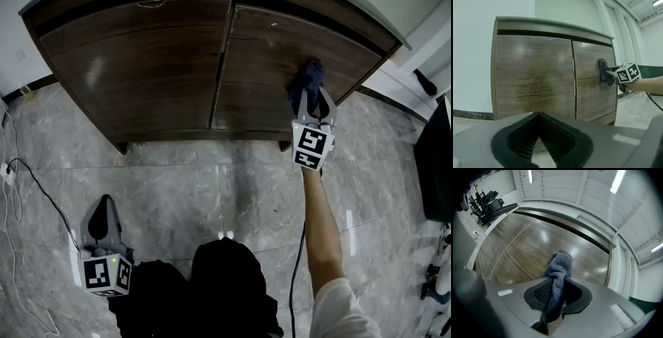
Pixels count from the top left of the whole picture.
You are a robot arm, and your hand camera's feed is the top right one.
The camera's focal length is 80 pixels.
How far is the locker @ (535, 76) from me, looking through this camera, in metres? 0.338 metres
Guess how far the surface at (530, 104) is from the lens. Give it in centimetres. 33.6 centimetres
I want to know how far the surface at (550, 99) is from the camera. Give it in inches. 14.8 inches
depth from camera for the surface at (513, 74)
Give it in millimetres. 295 millimetres
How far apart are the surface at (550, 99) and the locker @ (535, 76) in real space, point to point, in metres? 0.122 metres
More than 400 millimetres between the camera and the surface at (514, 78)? No
